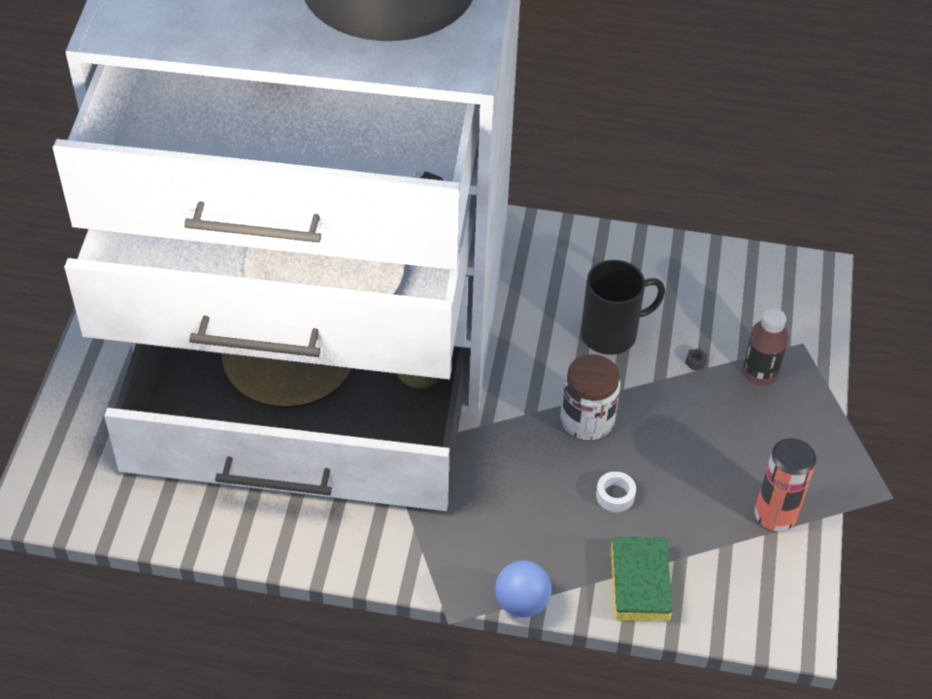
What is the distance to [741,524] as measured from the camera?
203.3cm

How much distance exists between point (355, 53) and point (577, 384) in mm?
538

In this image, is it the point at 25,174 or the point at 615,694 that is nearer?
the point at 615,694

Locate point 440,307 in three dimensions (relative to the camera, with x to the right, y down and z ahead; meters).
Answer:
(-0.027, -0.044, 1.710)

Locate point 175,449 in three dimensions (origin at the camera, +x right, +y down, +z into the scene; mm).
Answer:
(-355, 123, 1989)

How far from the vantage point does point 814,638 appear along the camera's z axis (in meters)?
1.937

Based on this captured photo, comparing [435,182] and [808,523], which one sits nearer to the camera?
[435,182]

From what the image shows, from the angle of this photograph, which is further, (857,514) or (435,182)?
(857,514)

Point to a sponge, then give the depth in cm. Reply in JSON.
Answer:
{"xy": [641, 579], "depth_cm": 195.2}

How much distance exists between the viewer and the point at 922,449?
324.9 cm

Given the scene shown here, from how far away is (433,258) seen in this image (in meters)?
1.712

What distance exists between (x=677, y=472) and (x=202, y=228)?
28.90 inches

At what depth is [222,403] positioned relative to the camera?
6.927ft

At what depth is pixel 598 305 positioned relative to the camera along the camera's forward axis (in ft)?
6.977

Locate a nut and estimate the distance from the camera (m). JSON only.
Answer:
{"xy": [694, 363], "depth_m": 2.172}

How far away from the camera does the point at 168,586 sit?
3.019 meters

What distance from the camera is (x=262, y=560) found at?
198.6 cm

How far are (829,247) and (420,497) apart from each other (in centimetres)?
184.1

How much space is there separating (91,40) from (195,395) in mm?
550
